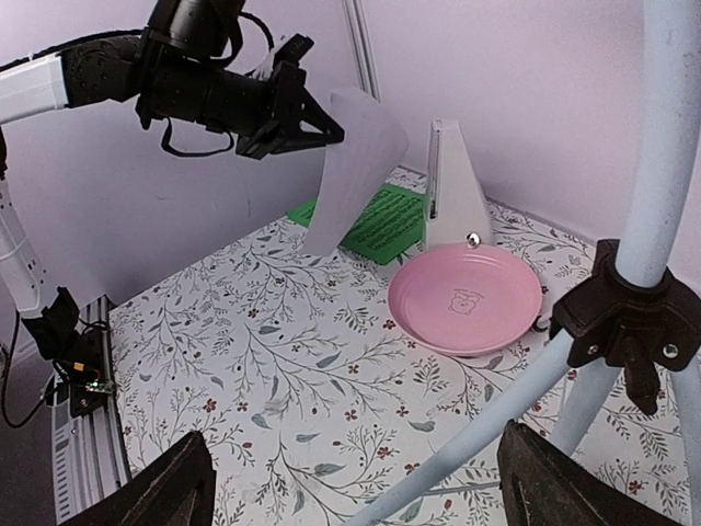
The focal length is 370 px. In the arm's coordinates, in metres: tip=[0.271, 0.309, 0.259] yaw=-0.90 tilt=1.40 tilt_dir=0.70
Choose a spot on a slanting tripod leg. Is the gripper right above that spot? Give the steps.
Slanting tripod leg: at (595, 382)
Where the gripper would land: below the image
Gap right in the image: about 0.099 m
Gap up in the image: about 0.031 m
Image right, in the arm's axes = (cos(yaw), sin(yaw)) = (cos(-0.90), sin(-0.90)) = (0.622, -0.783)
Image up, in the arm's axes = (-sin(yaw), cos(yaw)) = (0.783, 0.622)
Move = gap right * image right + gap up * image up = 0.099 * (0.622, -0.783) + 0.031 * (0.783, 0.622) = (0.086, -0.058) m
Goal = tip + move = (0.271, 0.309) + (0.086, -0.058) = (0.357, 0.251) m
Distance to move = sqrt(0.086^2 + (-0.058)^2) = 0.104 m
Lined up (within 0.02 m)? 0.104 >= 0.02, so no
